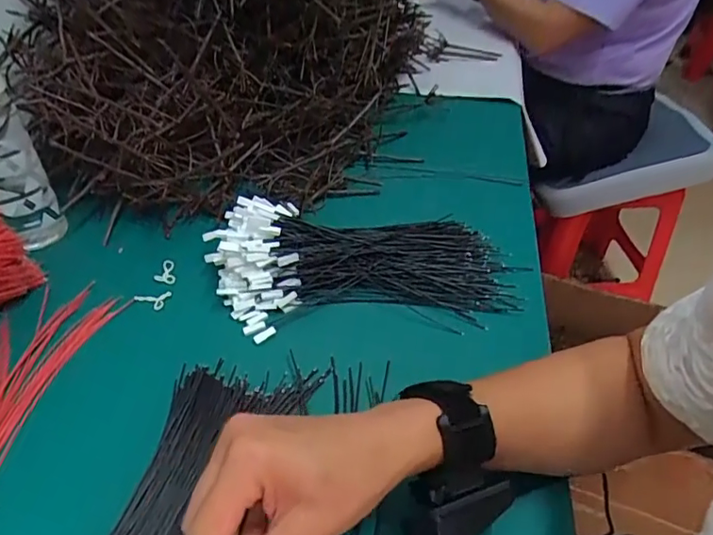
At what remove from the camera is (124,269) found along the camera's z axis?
54.2 centimetres

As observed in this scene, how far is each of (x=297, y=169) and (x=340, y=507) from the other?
41.2 cm

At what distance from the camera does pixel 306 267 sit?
492 mm

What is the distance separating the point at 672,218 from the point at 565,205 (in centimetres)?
29.1

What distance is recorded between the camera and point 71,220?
0.547 meters

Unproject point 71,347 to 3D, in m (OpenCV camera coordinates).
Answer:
(-0.241, 0.067, 0.453)

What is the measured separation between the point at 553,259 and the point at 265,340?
0.951 meters

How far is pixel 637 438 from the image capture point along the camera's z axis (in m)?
0.363

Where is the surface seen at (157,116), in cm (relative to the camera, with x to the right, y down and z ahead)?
(-20.0, -15.3, 54.2)

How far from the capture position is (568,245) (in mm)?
1228

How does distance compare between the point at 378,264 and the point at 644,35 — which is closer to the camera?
the point at 378,264

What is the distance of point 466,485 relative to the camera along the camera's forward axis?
0.312 m

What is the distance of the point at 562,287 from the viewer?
112.2cm

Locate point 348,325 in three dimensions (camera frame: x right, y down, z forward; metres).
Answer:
(-0.007, 0.051, 0.477)

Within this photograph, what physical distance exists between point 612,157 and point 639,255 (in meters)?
0.321

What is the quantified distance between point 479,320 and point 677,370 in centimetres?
18.1

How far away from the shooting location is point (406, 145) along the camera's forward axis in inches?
32.45

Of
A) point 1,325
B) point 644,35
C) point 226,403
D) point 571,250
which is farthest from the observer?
point 571,250

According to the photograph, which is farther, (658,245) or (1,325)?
(658,245)

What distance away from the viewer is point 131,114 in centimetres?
52.5

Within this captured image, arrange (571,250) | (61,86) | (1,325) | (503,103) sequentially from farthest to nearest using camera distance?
(571,250) → (503,103) → (61,86) → (1,325)

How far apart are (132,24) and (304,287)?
0.328 meters

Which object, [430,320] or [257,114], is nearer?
[430,320]
